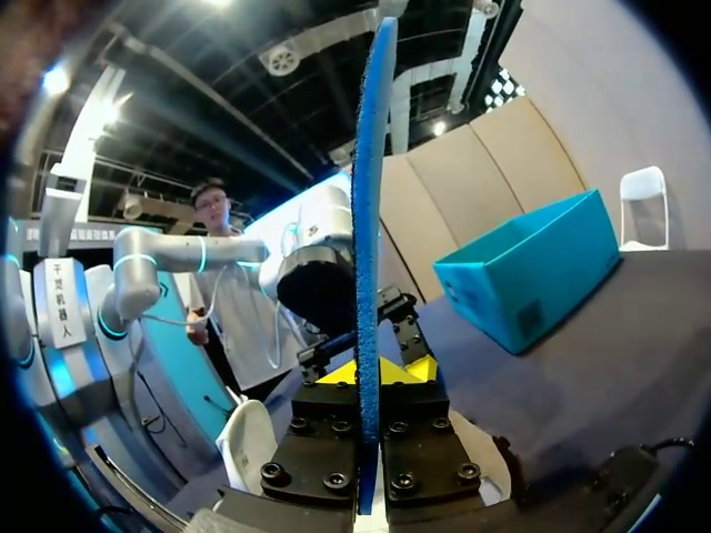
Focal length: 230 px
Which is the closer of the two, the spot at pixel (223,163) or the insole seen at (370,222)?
the insole seen at (370,222)
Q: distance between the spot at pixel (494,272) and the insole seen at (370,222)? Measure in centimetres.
about 25.0 centimetres
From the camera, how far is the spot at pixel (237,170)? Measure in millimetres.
about 4038 millimetres
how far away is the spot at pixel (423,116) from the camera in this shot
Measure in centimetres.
about 459.2 centimetres
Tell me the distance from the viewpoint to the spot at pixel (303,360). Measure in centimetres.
about 22.5 centimetres
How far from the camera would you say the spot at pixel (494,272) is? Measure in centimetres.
about 26.3 centimetres
